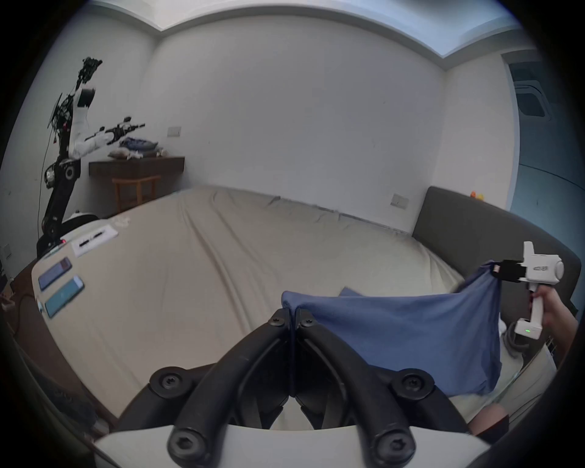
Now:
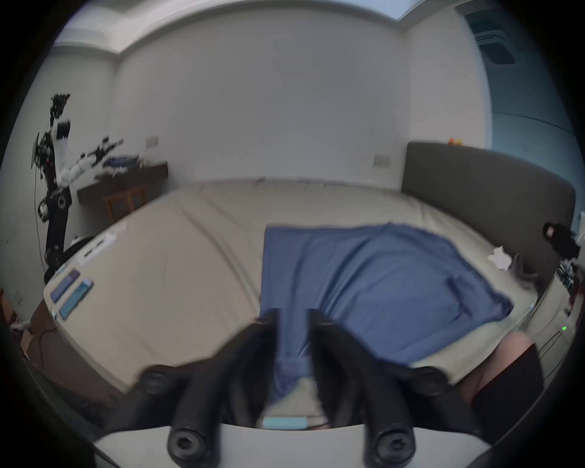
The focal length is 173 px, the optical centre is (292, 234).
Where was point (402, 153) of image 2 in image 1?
[421, 197]
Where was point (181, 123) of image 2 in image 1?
[207, 121]
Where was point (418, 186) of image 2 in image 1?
[430, 235]
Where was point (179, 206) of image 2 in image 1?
[187, 212]
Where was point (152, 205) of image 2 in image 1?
[160, 202]
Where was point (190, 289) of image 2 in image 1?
[188, 325]
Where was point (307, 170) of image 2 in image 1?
[324, 197]
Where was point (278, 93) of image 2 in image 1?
[311, 114]
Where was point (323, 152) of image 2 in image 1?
[343, 183]
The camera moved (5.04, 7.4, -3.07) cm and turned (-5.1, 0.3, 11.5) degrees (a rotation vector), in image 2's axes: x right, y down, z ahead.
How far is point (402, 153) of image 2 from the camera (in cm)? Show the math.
Match in image 1: (421, 197)
Lens distortion: too large to triangulate
Estimated depth ≈ 130.6 cm
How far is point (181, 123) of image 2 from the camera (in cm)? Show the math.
Match in image 1: (207, 121)
Lens distortion: too large to triangulate
Estimated depth ≈ 112.3 cm
